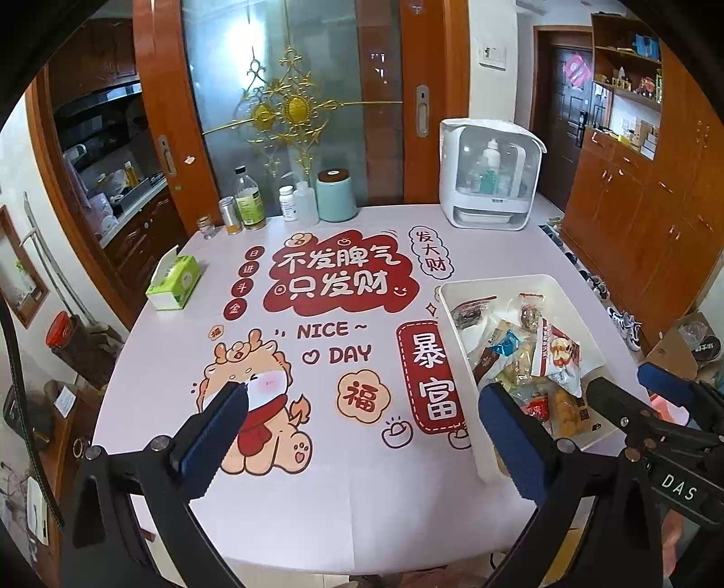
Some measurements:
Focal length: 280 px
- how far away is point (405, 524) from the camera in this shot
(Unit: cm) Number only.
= 26.4
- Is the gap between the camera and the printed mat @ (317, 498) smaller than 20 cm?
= nope
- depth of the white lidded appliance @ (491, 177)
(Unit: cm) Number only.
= 60.5
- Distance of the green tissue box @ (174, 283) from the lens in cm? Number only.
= 52.3
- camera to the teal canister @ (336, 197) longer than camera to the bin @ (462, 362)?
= yep
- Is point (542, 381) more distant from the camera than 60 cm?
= nope
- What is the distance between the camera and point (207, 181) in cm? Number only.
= 70.9
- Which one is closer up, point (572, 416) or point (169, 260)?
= point (572, 416)
